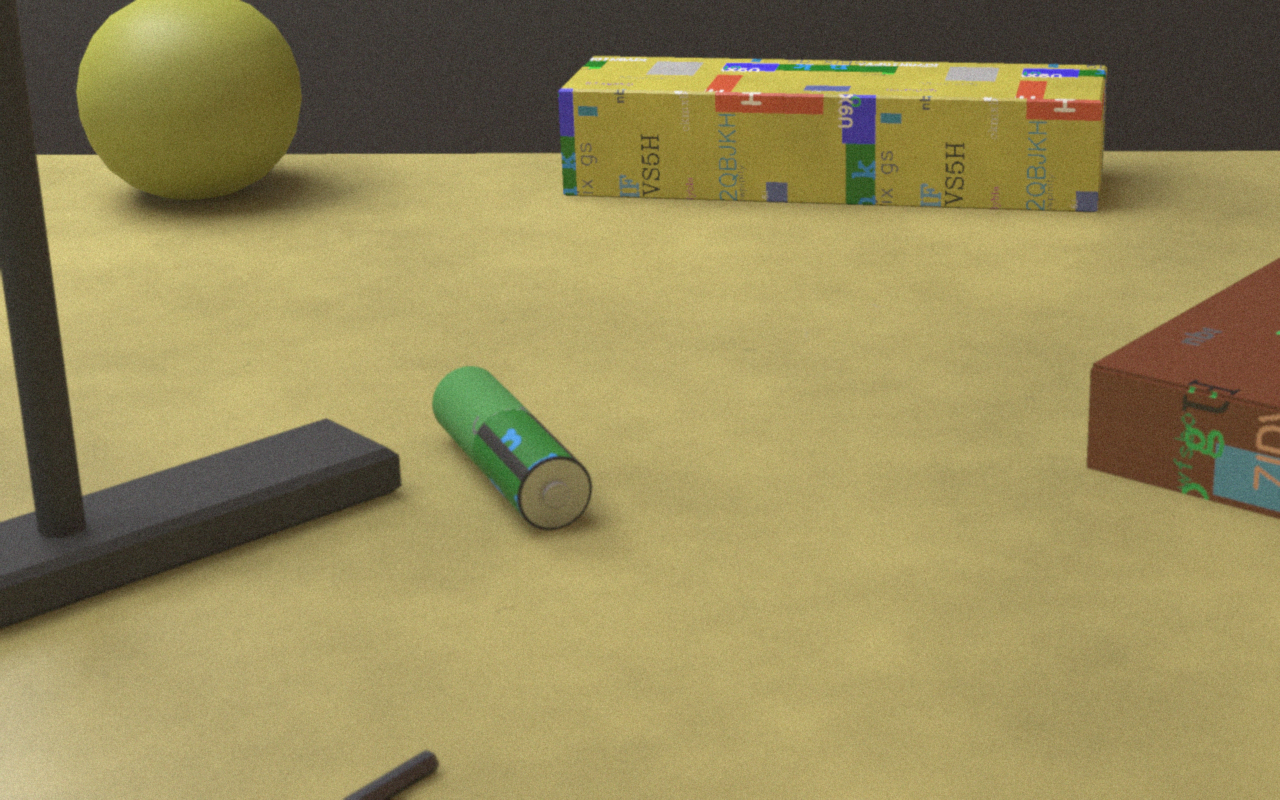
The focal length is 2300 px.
The camera is separated from the box near <836, 132> by 74.8 cm.
The camera is separated from the point at <155, 63> by 74.7 cm.
The camera is separated from the battery near <512, 448> by 53.1 cm.
The camera is separated from the point at <583, 111> by 76.4 cm.
The camera is separated from the point at <106, 133> by 75.8 cm.
The camera is separated from the point at <91, 14> by 101.9 cm.
The estimated distance from the battery near <512, 448> to the point at <155, 63> is 27.8 cm.
